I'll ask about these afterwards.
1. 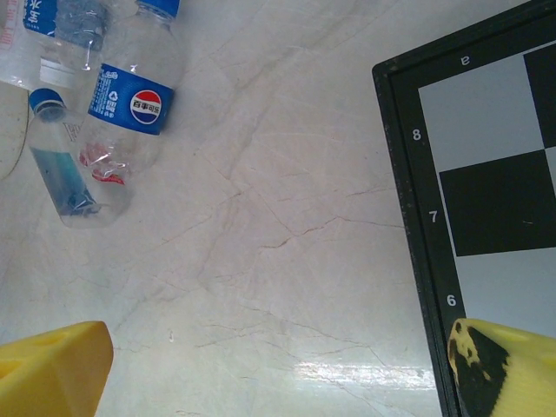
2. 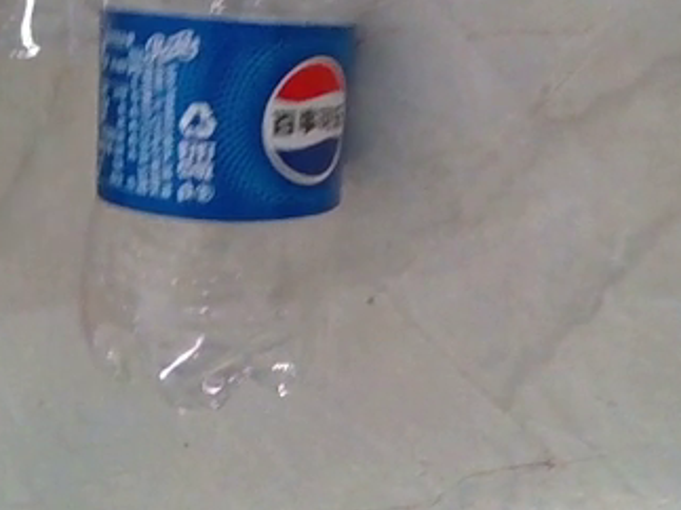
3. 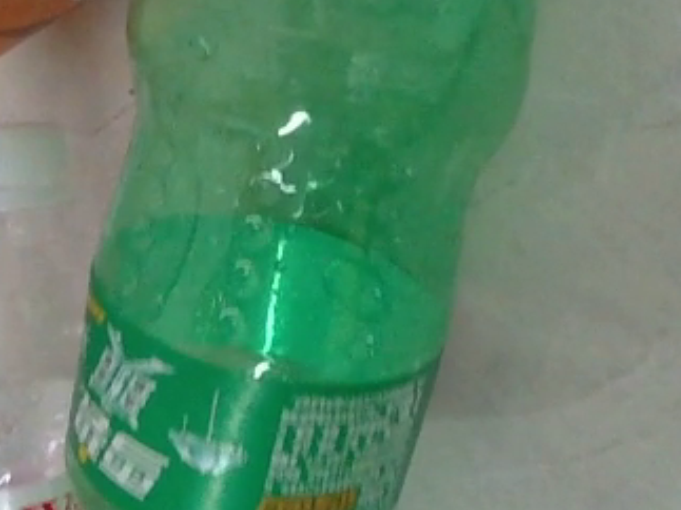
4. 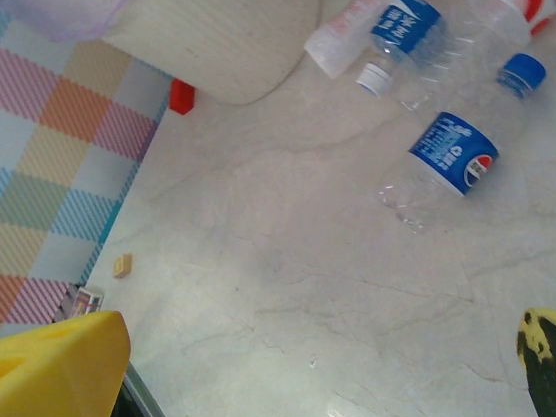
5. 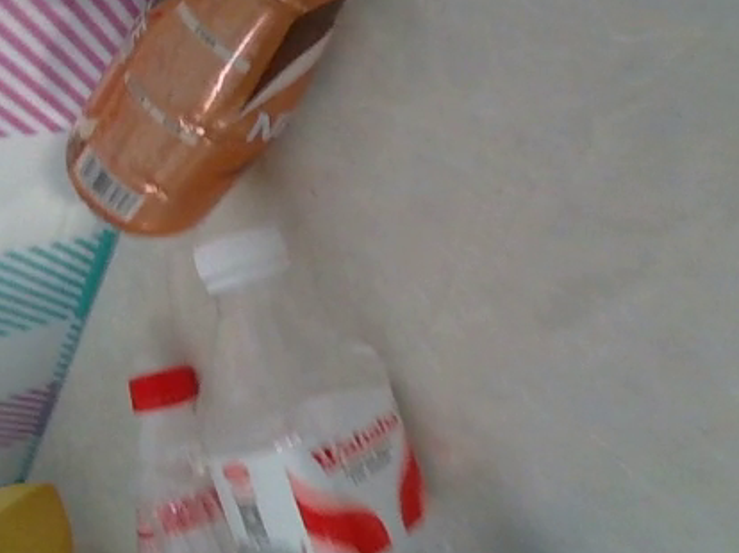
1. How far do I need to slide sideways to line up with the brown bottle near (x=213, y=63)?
left 5.9 centimetres
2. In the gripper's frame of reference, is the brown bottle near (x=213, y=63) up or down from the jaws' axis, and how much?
up 3.1 centimetres
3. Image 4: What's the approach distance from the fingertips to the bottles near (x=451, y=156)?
around 19.9 centimetres
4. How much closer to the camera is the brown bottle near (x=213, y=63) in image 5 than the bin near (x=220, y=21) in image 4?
22.0 centimetres
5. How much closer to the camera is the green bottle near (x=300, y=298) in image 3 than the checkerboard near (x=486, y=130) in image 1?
3.2 centimetres
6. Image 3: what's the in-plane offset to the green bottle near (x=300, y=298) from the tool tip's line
left 0.6 centimetres / up 0.9 centimetres
